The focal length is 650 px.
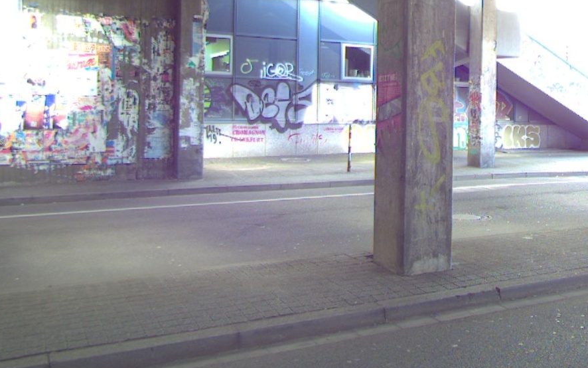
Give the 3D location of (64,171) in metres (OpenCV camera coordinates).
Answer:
(-3.92, -0.26, 12.29)

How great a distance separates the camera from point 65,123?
40.1 feet

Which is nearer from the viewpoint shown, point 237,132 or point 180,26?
point 180,26

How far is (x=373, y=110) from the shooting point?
5.50 m

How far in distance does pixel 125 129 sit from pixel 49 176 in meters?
1.43

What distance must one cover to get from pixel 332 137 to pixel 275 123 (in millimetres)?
1677

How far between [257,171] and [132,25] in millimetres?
3565

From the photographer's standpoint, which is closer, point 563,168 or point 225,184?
point 225,184

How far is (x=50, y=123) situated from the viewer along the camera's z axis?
12.1 m

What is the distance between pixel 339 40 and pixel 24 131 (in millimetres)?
8562

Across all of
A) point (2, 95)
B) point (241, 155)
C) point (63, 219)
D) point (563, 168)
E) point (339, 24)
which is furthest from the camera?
point (339, 24)

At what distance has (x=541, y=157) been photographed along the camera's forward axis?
16.7 m

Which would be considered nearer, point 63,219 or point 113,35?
point 63,219

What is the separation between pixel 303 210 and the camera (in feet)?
29.9

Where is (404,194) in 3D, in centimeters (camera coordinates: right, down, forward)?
(89, 8, 525)

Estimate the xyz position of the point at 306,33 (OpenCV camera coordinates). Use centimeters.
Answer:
(35, -385, 1738)

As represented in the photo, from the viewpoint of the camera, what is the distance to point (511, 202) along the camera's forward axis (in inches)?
374

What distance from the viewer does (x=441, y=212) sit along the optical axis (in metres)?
8.60

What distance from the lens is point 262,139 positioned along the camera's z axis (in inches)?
680

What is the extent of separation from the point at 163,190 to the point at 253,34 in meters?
6.52

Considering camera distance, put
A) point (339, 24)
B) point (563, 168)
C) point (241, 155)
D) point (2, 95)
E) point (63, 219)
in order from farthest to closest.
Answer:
point (339, 24), point (241, 155), point (563, 168), point (2, 95), point (63, 219)

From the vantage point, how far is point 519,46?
1771cm

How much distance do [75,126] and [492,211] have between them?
24.7 ft
